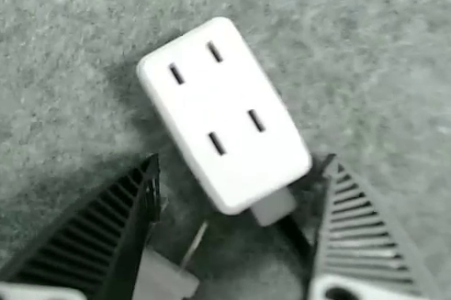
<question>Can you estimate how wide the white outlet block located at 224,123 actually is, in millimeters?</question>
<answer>roughly 30 millimeters</answer>
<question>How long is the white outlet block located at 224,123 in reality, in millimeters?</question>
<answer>roughly 58 millimeters</answer>
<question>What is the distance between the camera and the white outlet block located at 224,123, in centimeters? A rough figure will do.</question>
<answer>roughly 11 centimeters</answer>
